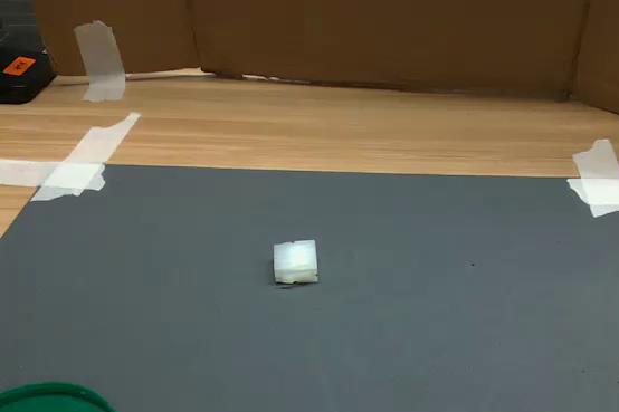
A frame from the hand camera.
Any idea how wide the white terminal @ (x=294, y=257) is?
2.4 centimetres
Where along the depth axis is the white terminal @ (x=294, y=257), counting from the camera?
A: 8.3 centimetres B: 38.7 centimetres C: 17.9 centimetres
B
